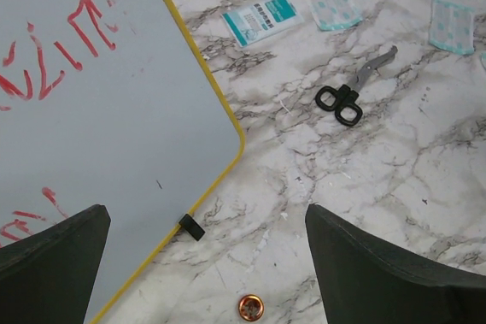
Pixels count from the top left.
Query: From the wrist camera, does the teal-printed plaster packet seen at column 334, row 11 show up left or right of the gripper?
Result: right
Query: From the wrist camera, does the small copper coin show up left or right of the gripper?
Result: right
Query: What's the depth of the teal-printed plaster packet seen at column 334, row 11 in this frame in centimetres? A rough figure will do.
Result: 47 cm
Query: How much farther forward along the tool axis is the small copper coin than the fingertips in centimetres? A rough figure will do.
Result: 3 cm
